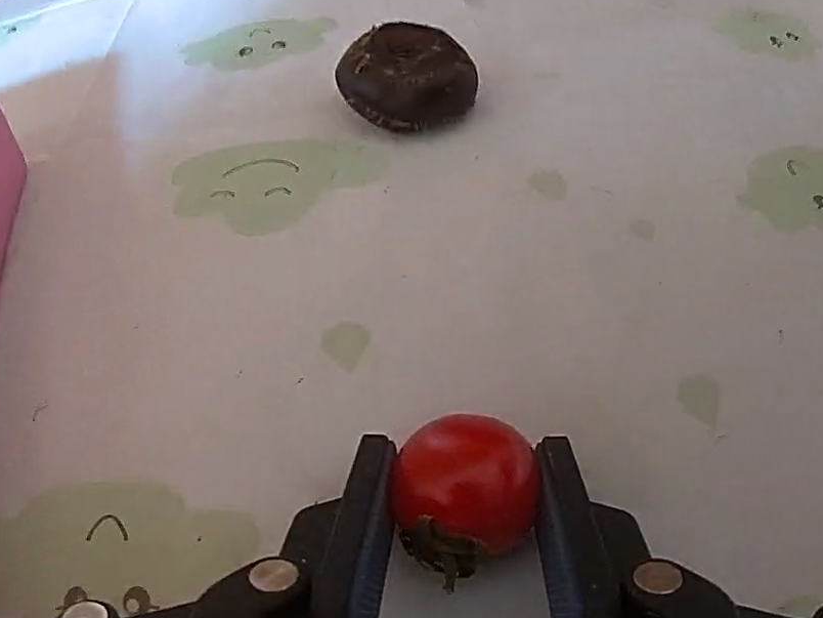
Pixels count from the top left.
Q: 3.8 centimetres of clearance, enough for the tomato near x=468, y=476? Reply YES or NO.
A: YES.
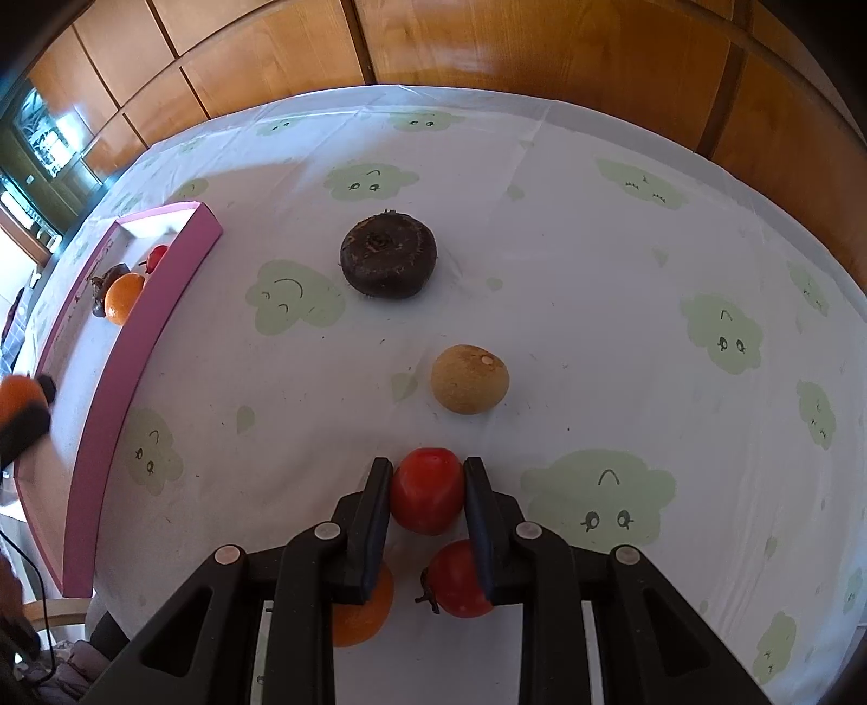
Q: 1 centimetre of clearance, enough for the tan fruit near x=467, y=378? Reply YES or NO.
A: NO.
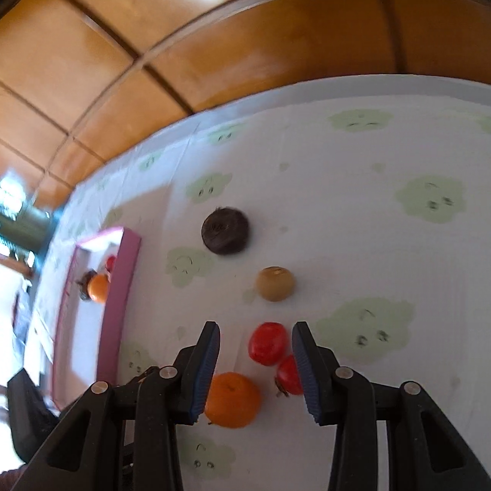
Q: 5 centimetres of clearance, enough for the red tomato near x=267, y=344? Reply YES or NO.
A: YES.
